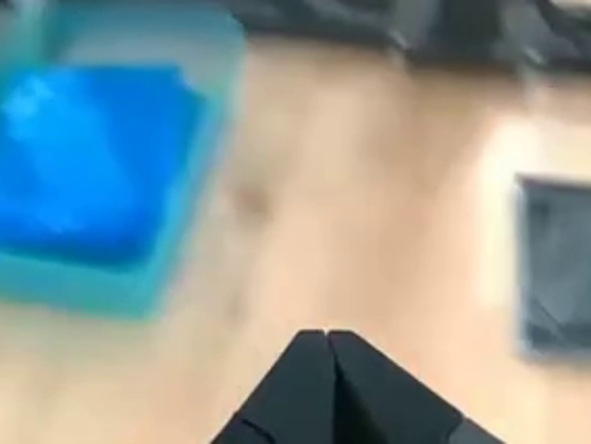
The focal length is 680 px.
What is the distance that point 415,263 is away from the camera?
0.456 meters

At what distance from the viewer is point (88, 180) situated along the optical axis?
1.518 ft

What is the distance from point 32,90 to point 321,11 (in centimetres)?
25.4

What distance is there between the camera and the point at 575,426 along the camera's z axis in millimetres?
384

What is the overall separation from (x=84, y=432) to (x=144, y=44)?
1.051ft

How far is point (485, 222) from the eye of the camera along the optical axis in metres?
0.480

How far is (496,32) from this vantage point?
1.886ft

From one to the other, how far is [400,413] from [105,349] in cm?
36.8

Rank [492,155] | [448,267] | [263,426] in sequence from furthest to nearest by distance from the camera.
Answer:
[492,155]
[448,267]
[263,426]

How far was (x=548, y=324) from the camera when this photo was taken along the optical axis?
1.394 ft

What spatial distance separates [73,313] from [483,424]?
0.262 meters

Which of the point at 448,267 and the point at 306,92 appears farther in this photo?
the point at 306,92

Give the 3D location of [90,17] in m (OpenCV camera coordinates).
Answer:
(-0.169, -0.167, 0.548)

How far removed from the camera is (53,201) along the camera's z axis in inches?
17.64

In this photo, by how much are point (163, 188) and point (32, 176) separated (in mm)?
94

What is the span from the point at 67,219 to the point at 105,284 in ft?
0.232

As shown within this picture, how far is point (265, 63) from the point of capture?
59.4cm

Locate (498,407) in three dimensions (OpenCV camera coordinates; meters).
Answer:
(0.117, 0.108, 0.391)

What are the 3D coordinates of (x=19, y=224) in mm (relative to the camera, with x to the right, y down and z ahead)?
(-184, 1, 434)

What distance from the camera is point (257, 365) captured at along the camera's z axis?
40.7 cm

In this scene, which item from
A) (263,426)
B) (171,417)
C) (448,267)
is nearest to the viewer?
(263,426)

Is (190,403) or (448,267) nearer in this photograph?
(190,403)

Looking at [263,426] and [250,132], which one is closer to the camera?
[263,426]
